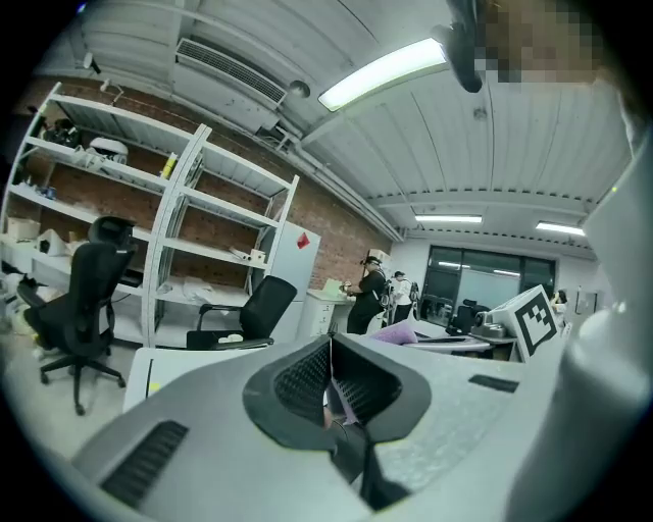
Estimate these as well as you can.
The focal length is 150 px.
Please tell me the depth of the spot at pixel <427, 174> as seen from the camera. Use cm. About 201 cm from the camera.
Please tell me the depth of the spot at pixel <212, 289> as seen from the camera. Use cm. About 134 cm from the camera.
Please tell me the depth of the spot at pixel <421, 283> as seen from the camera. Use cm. About 397 cm from the camera.
